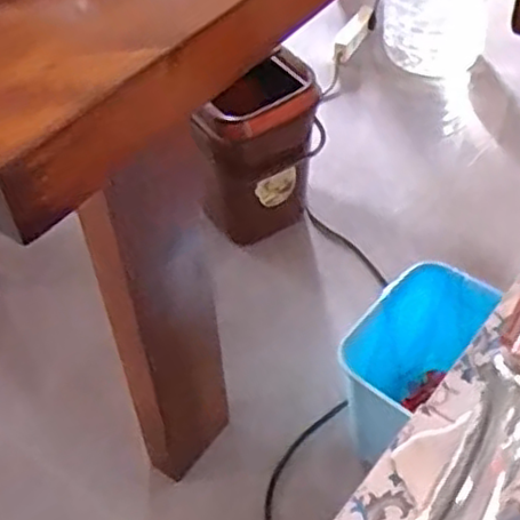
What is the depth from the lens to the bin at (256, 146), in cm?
129.8
